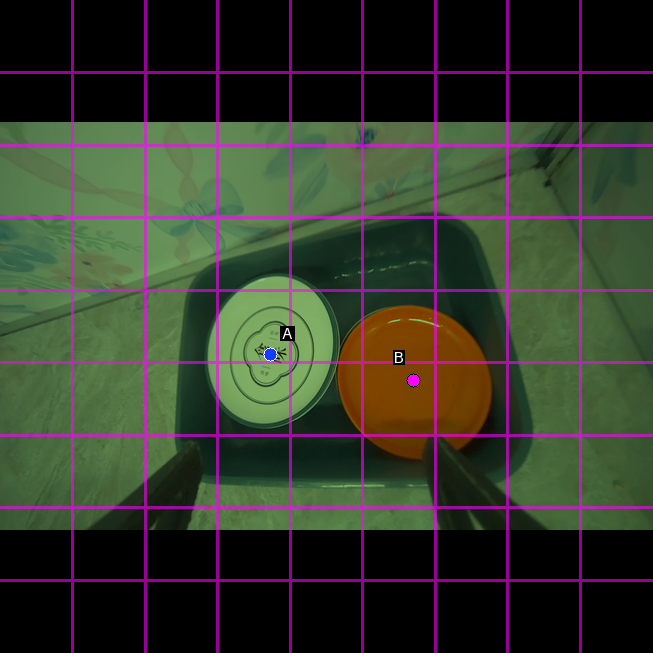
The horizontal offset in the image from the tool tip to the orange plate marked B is 11.1 cm right.
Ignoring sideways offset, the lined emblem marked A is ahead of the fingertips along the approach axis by 19.3 cm.
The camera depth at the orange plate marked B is 25.6 cm.
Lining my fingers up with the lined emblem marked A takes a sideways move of 5.8 cm left.
